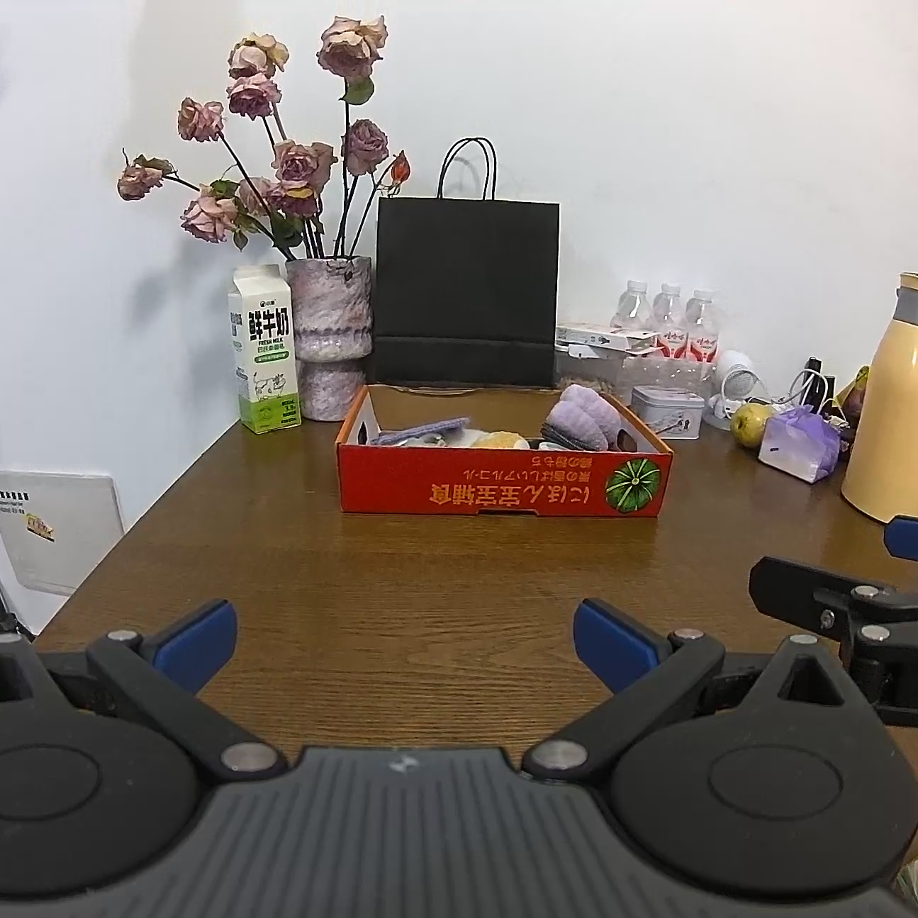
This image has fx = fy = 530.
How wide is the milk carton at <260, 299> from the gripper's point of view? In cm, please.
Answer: Around 8 centimeters across.
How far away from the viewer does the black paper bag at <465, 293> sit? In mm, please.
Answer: 708 millimeters, roughly.
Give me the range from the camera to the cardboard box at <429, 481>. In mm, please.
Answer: Somewhere near 501 millimeters.
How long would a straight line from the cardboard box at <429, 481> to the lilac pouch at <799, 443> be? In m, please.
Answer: About 0.54 meters apart.
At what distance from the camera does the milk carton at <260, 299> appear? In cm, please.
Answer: 68 centimeters from the camera.
